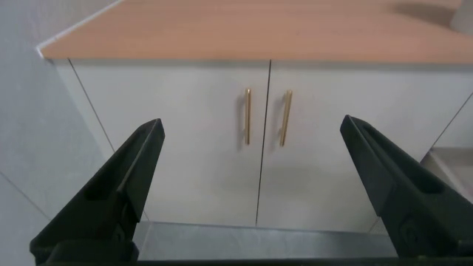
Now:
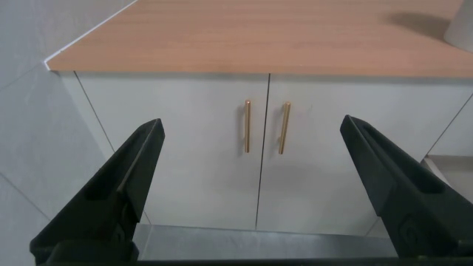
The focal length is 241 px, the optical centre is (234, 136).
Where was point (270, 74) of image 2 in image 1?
[271, 60]
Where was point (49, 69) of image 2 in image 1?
[42, 56]
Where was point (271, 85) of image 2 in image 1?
[272, 72]
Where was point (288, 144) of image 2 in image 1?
[290, 136]
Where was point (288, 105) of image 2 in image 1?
[290, 93]
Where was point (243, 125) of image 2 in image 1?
[243, 116]
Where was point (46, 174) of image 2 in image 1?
[40, 165]
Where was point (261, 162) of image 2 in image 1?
[261, 156]
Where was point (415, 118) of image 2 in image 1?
[421, 108]
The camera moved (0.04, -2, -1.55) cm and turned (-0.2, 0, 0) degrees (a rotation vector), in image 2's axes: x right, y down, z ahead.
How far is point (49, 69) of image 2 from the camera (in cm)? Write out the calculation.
Match in image 1: (42, 56)
Lens distortion: small
Without the rotation = (42, 56) rotated by (0.2, 0, 0) degrees = (42, 55)
Disparity in y = 55 - 69 = -14 px
Pixels from centre = 55 - 136 = -81 px
Depth = (focal length * move down - pixels from centre * move ahead) / disparity = (241 * (-2) - (-81) * (-1.55)) / (-14) = (-482 - 125.55) / (-14) = -607.55 / (-14) = 43.4 cm
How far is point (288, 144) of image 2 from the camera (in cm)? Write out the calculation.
Match in image 1: (290, 136)
Lens distortion: small
Without the rotation = (290, 136) rotated by (0.2, 0, 0) degrees = (290, 135)
Disparity in y = 135 - 144 = -9 px, too small to triangulate
Estimated depth: about 53.4 cm
